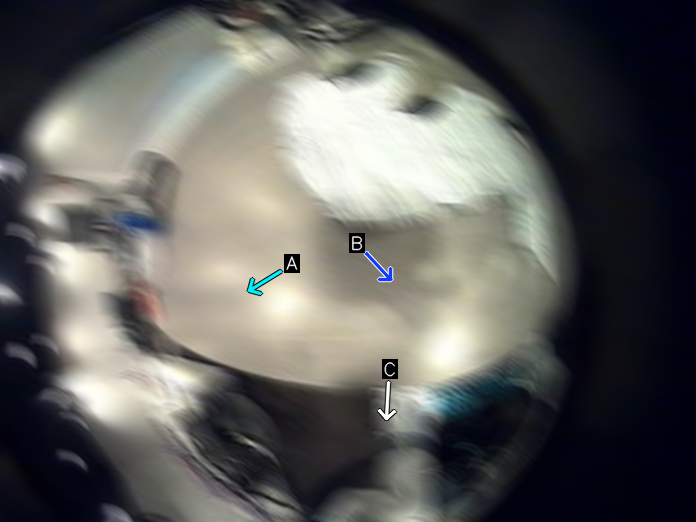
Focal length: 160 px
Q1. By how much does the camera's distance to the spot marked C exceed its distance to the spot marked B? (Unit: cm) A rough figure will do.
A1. It's 6 cm deeper.

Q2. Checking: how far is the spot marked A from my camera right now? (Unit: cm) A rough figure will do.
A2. I'd estimate 38 cm.

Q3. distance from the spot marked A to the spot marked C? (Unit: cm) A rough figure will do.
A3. Roughly 47 cm in a straight line.

